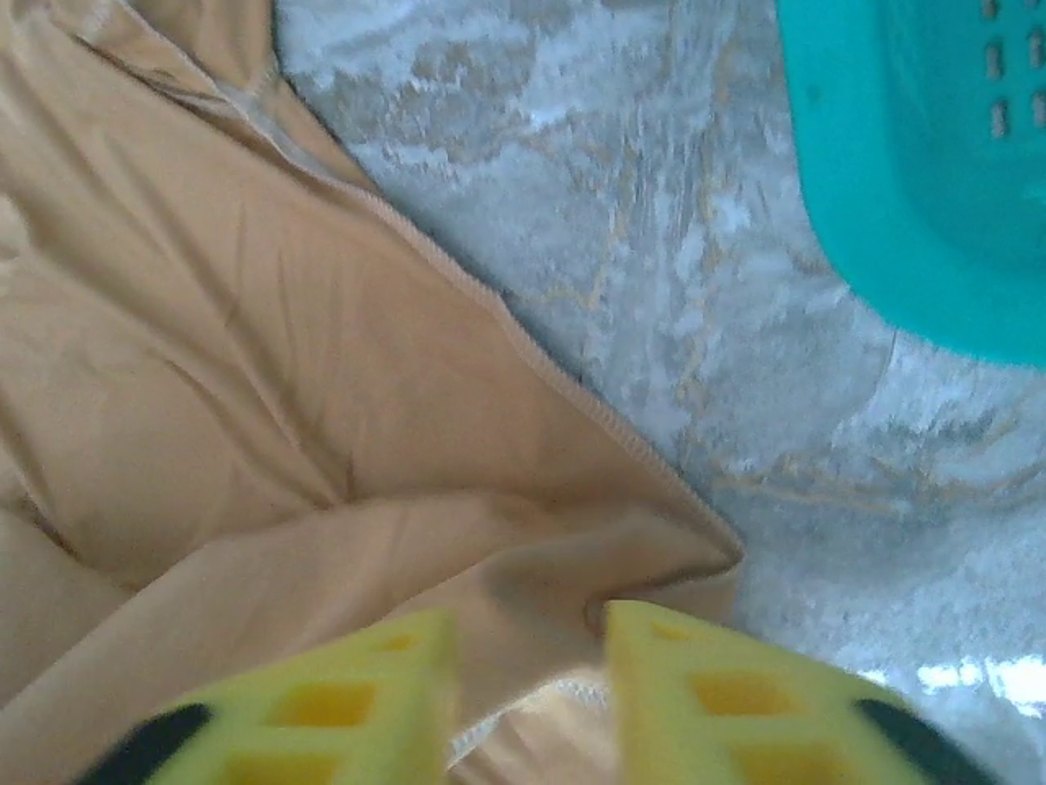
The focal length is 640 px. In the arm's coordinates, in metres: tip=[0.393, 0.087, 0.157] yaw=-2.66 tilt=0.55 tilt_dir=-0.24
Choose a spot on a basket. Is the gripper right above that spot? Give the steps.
Basket: pixel (932, 64)
Going straight down, the gripper lands at: (697, 462)
Error right in the image ~ 0.063 m
Error up in the image ~ 0.115 m
Image right, in the arm's axes = (cos(yaw), sin(yaw)) = (cos(-2.66), sin(-2.66)) = (-0.886, -0.463)
Image up, in the arm's axes = (-sin(yaw), cos(yaw)) = (0.463, -0.886)
Move = error right * image right + error up * image up = 0.063 * (-0.886, -0.463) + 0.115 * (0.463, -0.886) = (-0.003, -0.131) m
Target = tip + move = (0.393, 0.087) + (-0.003, -0.131) = (0.390, -0.044) m
Distance to move = sqrt((-0.003)**2 + (-0.131)**2) = 0.131 m
Lined up (within 0.02 m)? 0.131 >= 0.02, so no
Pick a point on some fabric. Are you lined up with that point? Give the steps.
Fabric: pixel (285, 434)
Going straight down, the gripper lands at: (697, 462)
Error right in the image ~ -0.183 m
Error up in the image ~ 0.001 m
Image right, in the arm's axes = (cos(yaw), sin(yaw)) = (cos(-2.66), sin(-2.66)) = (-0.886, -0.463)
Image up, in the arm's axes = (-sin(yaw), cos(yaw)) = (0.463, -0.886)
Move = error right * image right + error up * image up = -0.183 * (-0.886, -0.463) + 0.001 * (0.463, -0.886) = (0.163, 0.084) m
Target = tip + move = (0.393, 0.087) + (0.163, 0.084) = (0.556, 0.171) m
Distance to move = sqrt(0.163**2 + 0.084**2) = 0.183 m
Lined up (within 0.02 m)? 0.183 >= 0.02, so no
